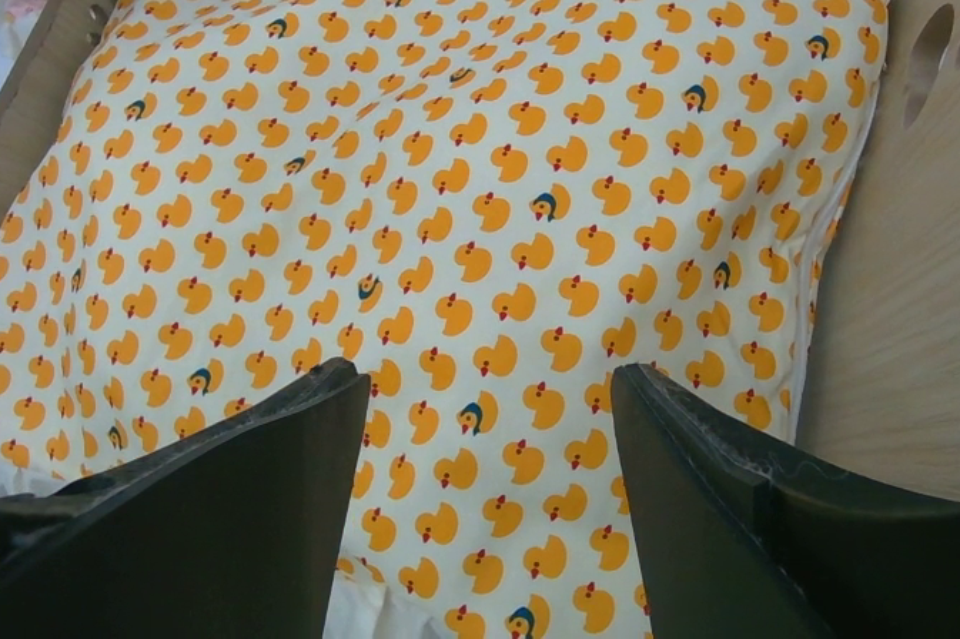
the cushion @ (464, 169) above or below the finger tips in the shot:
above
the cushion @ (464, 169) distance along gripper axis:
12 cm
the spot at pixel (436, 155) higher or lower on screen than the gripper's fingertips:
higher
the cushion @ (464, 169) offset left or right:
left 1 cm
